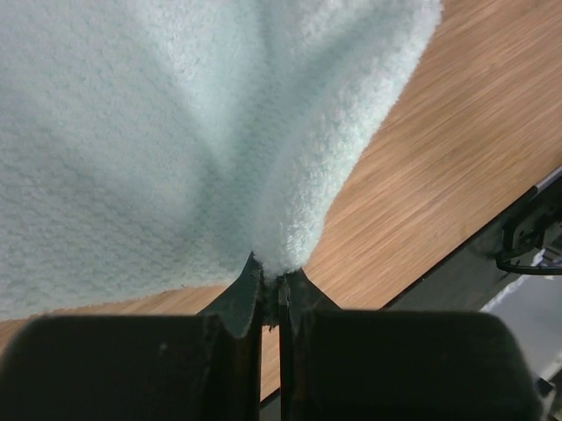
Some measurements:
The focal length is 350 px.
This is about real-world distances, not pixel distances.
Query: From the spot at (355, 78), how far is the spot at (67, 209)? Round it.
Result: approx 0.10 m
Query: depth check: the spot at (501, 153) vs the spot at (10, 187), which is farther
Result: That would be the spot at (501, 153).
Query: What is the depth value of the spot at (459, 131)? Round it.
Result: The spot at (459, 131) sits about 0.21 m away.
